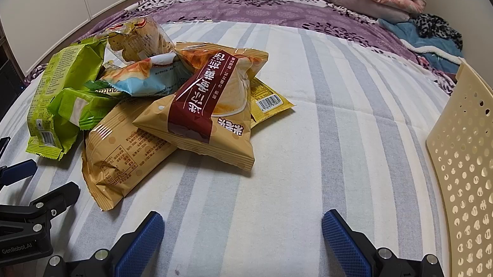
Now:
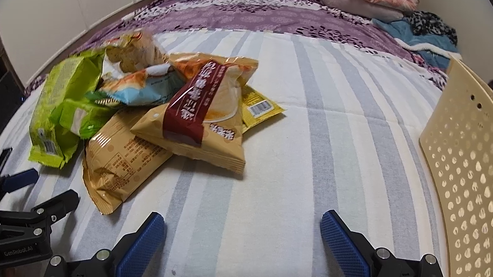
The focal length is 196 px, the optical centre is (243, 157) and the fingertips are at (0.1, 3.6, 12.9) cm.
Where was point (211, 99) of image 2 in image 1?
[220, 92]
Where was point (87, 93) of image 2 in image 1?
[88, 82]
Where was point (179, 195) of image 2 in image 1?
[183, 191]
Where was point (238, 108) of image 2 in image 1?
[247, 102]
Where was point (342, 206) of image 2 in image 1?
[349, 207]
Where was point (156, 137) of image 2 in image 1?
[160, 130]
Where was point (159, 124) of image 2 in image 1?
[164, 117]
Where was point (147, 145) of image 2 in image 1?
[150, 138]
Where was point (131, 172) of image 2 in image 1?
[133, 166]
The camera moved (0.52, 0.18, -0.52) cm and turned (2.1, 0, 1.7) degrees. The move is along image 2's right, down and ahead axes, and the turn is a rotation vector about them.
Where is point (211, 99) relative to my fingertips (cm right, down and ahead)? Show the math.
Same point in image 1: (220, 92)
Lens distortion: small
With the camera's turn undone = (220, 92) rotated by (-2.1, 0, -1.7) degrees = (218, 101)
Parallax in x = 218 − 211 = 7 px, too small to triangulate
Depth by eye ≈ 12.6 cm
Right of the camera = (x − centre x) × depth ÷ focal length = (211 − 243) × 12.6 ÷ 196 = -2.1 cm
Down from the camera = (y − centre y) × depth ÷ focal length = (99 − 157) × 12.6 ÷ 196 = -3.7 cm
Offset = (right, down, depth) − fingertips = (-2.1, -3.7, 12.6) − (0.1, 3.6, 12.9) = (-2.2, -7.3, -0.3) cm
Is that point where the fingertips would close? no
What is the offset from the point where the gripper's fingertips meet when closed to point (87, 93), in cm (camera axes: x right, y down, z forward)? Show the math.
Same point in image 1: (88, 82)
Lens distortion: too large to triangulate
Depth by eye ≈ 12.9 cm
Right of the camera ≈ -14.1 cm
Down from the camera ≈ -5.7 cm
Offset = (right, down, depth) − fingertips = (-14.1, -5.7, 12.9) − (0.1, 3.6, 12.9) = (-14.2, -9.3, 0.0) cm
Is that point where the fingertips would close? no
